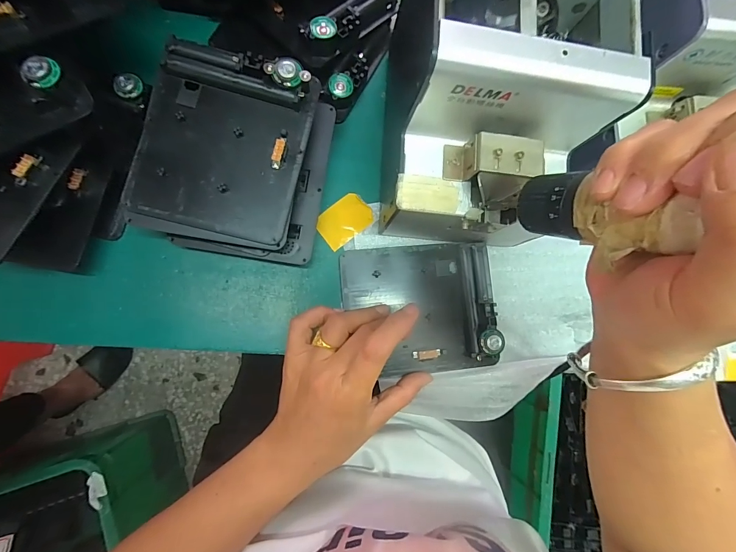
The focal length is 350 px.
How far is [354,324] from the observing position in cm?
26.6

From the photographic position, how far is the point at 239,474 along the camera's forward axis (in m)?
0.259

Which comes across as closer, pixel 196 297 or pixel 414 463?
pixel 196 297

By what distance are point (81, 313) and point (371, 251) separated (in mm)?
232

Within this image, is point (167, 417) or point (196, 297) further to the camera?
point (167, 417)

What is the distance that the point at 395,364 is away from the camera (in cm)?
29.7

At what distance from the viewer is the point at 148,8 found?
11.57 inches

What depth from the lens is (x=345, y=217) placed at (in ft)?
0.991

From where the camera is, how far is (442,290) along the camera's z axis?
0.312m

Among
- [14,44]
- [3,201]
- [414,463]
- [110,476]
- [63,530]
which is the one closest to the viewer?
[14,44]

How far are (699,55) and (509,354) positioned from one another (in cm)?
24.5

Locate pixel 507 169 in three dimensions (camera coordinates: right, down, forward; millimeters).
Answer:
(88, -67, 219)

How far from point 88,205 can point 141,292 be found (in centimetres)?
7.4

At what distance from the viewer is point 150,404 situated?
93.3 cm

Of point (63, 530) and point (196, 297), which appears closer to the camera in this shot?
point (196, 297)

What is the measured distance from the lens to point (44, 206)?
0.770 feet

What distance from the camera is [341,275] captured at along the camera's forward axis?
0.970 feet

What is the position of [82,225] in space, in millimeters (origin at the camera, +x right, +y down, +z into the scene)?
(-211, -38, 257)

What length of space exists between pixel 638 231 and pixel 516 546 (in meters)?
0.212

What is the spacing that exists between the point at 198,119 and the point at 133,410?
0.962 meters

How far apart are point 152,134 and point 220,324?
5.84 inches

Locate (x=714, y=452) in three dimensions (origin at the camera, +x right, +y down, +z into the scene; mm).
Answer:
(189, 96, 189)

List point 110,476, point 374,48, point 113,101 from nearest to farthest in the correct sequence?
1. point 113,101
2. point 374,48
3. point 110,476
